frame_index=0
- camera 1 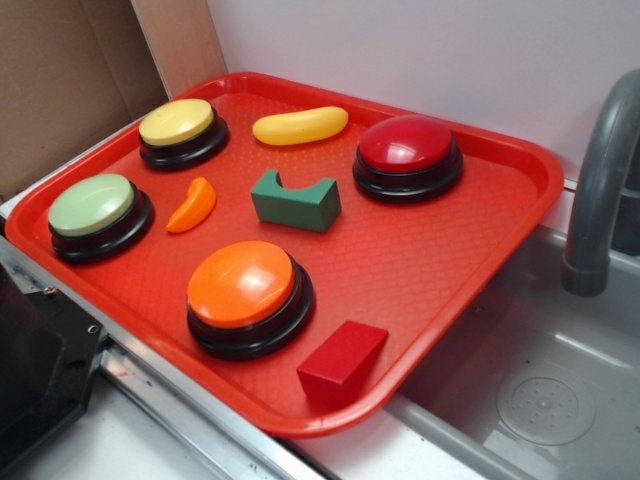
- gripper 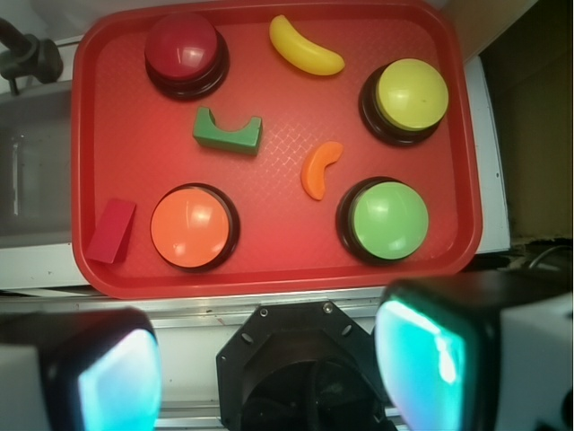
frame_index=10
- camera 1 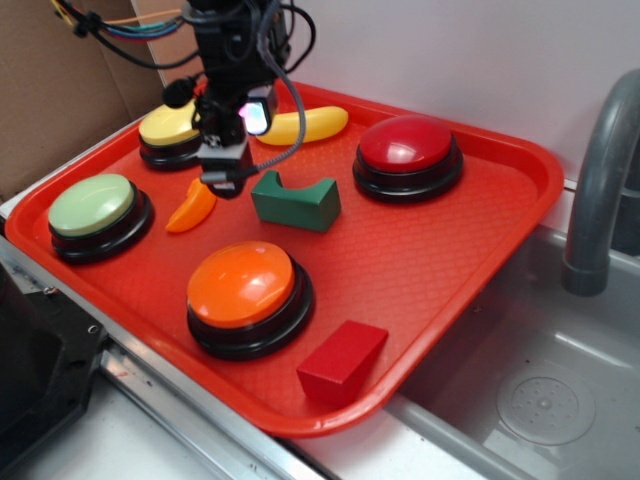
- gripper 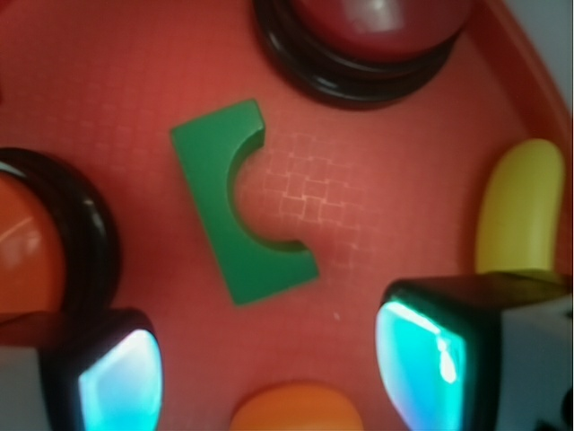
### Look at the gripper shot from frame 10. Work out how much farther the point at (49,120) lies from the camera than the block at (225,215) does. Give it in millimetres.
25 mm

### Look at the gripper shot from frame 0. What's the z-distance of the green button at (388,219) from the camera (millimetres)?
261 mm

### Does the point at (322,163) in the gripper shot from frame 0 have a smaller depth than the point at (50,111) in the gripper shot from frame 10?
nope

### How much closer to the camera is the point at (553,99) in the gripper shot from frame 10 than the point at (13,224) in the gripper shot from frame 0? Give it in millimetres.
189 mm

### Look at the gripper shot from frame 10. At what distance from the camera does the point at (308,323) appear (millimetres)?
126 mm

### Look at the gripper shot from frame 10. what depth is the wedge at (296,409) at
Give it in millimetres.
115 mm

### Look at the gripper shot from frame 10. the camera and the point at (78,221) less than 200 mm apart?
yep

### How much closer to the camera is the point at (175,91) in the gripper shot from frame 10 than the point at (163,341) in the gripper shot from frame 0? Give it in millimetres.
168 mm

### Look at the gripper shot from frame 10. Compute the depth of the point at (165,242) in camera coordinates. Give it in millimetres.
121 mm

